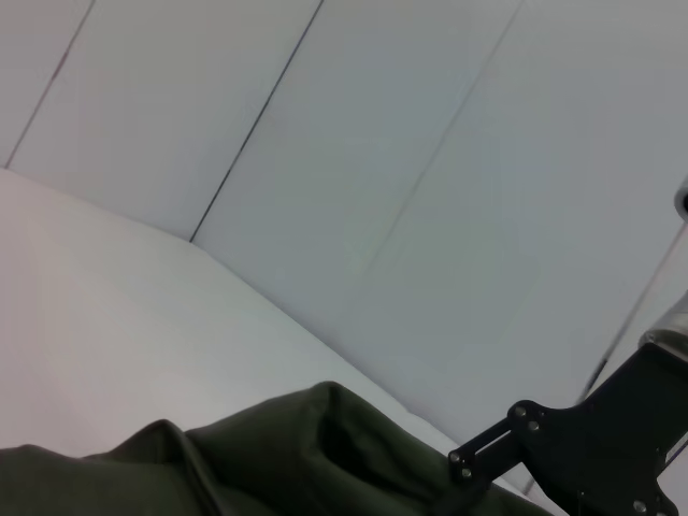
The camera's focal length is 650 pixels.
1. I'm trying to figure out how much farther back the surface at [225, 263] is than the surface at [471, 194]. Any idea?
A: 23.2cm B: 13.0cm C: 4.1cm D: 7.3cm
A
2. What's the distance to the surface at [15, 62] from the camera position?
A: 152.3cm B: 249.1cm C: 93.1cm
C
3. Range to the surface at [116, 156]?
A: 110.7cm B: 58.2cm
A
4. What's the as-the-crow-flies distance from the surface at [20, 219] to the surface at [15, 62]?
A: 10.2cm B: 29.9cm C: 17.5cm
B
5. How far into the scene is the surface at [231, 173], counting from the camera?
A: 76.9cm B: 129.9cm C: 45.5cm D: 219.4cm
B
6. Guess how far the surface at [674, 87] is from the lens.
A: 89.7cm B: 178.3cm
A
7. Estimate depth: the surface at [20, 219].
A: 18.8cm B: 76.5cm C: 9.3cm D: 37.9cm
B
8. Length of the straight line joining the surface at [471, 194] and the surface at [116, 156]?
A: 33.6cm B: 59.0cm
B
